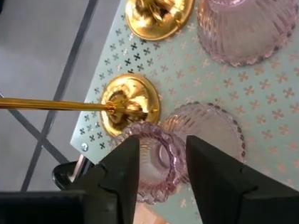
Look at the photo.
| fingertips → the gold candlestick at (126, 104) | 113 millimeters |
